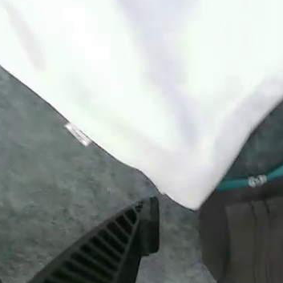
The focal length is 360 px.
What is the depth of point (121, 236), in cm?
11.0
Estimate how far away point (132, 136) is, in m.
0.19
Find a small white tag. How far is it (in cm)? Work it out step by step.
Location: (79, 134)
Opposite edges: (67, 123), (89, 144)
Size in the image = √((89 - 67)² + (144 - 123)²) = 30 px
Actual size ≈ 1.6 cm
Distance = focal length × actual size / size in the image = 360 × 1.6 / 30 = 19.2 cm
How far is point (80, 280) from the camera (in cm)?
9.0
